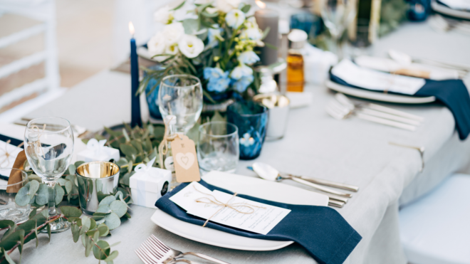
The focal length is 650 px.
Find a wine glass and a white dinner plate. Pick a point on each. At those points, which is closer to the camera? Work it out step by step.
Wine glass: pixel (50, 156), depth ~ 94.3 cm
White dinner plate: pixel (248, 190), depth ~ 106.3 cm
Depths: 94.3 < 106.3
Closer: wine glass
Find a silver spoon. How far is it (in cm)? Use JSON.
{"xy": [278, 177], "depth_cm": 112.4}
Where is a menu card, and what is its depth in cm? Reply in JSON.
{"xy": [229, 213], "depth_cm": 99.3}
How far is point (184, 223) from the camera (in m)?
0.96
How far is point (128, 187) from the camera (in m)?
1.05
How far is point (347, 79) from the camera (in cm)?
151.8
